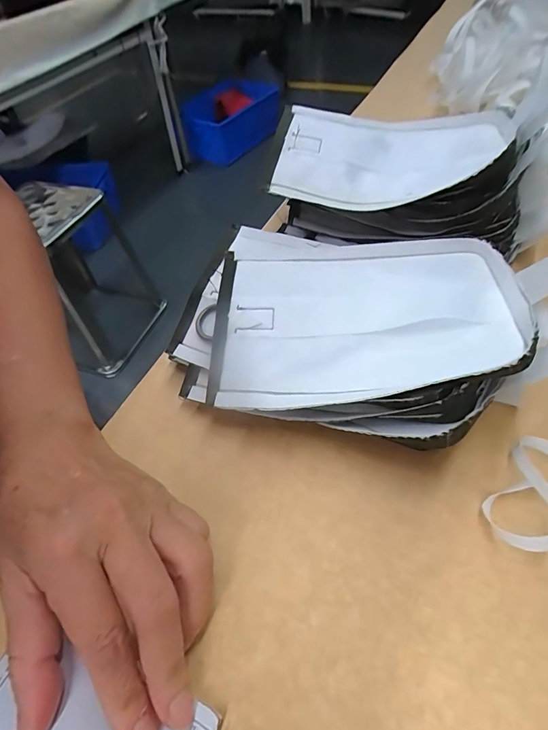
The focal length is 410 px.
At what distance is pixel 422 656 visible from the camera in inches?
7.63

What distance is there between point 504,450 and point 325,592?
13.4cm

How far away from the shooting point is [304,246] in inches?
12.12

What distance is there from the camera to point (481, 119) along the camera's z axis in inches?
13.79

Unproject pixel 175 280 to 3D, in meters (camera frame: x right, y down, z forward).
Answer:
(-0.503, -0.433, 2.117)

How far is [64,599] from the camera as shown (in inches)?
6.63

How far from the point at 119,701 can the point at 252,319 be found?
20.2cm

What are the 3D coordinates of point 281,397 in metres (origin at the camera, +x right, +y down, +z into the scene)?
(0.005, 0.019, 0.242)

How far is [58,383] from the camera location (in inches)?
10.08

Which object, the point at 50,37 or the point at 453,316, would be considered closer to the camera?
the point at 453,316

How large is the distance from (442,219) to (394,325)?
0.111 meters

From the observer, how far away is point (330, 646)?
0.653ft

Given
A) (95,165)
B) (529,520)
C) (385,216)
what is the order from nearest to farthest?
(529,520), (385,216), (95,165)

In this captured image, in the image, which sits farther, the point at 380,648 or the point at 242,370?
the point at 242,370

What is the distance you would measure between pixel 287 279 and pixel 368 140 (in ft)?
0.520

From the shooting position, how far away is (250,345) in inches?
10.34

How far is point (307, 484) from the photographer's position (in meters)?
0.247

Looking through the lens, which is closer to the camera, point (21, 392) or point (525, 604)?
point (525, 604)

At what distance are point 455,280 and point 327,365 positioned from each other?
4.18 inches

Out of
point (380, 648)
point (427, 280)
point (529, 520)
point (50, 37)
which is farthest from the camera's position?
point (50, 37)

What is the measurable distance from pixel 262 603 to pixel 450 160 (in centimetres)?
32.2

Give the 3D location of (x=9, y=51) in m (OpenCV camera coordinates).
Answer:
(-0.858, -1.016, 1.341)

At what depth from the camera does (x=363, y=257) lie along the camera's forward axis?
296 mm
